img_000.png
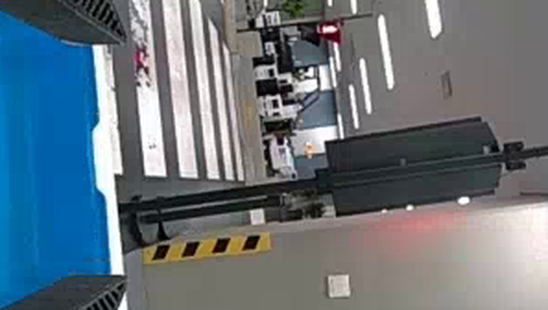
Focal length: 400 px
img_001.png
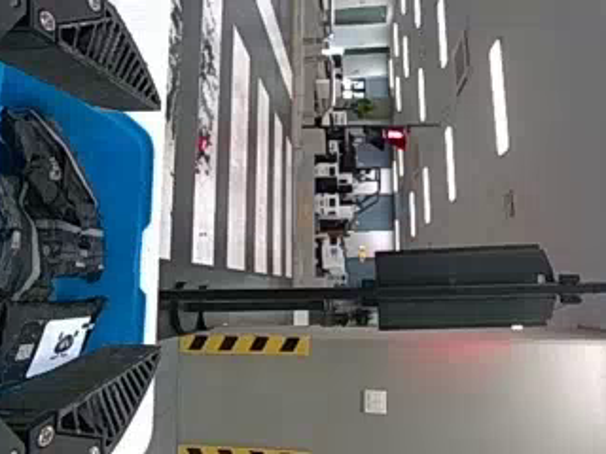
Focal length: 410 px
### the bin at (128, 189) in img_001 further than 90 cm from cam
nope

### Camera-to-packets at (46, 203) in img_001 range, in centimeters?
approx. 40 cm

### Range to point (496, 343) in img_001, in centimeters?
approx. 228 cm

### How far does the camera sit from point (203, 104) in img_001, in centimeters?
approx. 301 cm

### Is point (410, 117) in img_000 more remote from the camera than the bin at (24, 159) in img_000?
yep

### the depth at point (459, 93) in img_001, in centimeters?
approx. 605 cm

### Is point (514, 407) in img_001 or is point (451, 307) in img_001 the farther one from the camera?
point (514, 407) in img_001

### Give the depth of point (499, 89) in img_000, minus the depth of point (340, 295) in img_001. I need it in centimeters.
157 cm

